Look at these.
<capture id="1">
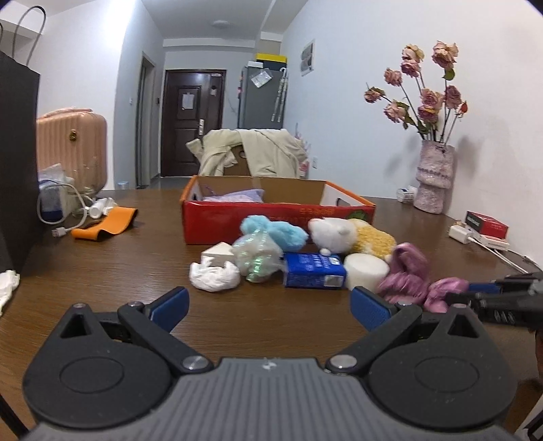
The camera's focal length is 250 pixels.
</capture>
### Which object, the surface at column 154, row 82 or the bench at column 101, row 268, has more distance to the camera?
The surface at column 154, row 82.

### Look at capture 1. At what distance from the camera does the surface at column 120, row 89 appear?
2.19 m.

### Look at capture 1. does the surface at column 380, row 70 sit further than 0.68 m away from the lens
Yes.

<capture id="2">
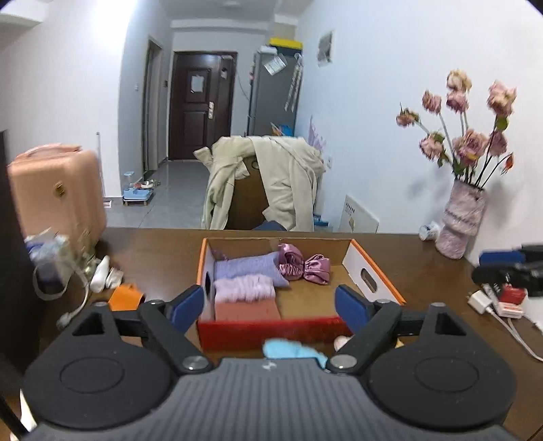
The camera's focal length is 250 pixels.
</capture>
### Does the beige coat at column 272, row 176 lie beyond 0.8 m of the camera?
Yes.

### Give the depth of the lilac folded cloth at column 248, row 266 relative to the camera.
0.49 m.

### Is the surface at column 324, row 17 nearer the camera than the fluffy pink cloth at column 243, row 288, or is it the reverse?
The fluffy pink cloth at column 243, row 288.

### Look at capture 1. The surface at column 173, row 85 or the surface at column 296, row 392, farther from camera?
The surface at column 173, row 85.

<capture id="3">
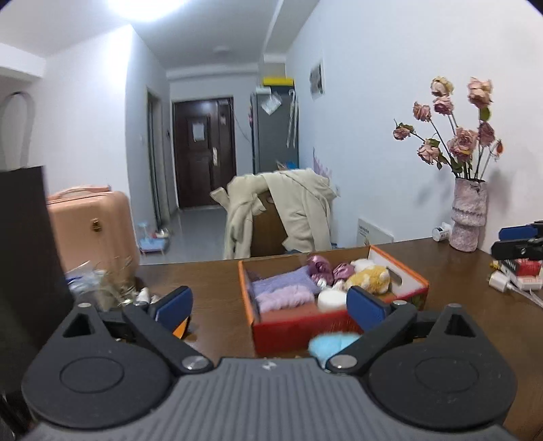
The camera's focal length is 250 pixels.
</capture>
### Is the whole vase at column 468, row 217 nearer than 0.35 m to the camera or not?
No.

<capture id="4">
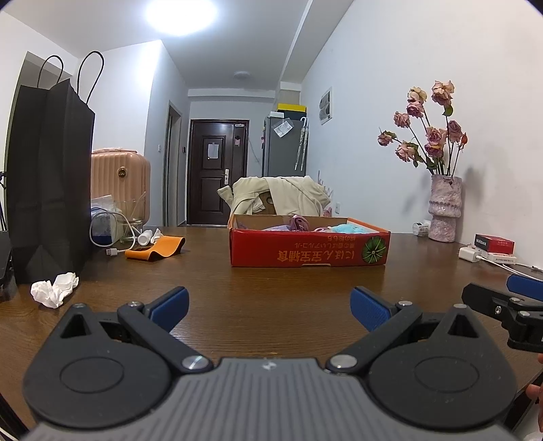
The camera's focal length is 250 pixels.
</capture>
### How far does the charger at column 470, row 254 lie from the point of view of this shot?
0.51 m.

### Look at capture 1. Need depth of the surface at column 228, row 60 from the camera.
3.97 m.

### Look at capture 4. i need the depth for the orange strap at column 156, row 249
0.51 m.

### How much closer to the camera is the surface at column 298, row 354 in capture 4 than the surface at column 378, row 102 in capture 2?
0.99 m.

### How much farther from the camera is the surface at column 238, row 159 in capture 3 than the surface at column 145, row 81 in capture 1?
1.41 m.

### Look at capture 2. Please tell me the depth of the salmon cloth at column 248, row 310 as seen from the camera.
0.38 m.

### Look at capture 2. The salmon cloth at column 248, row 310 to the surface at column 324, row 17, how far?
2.63 m.

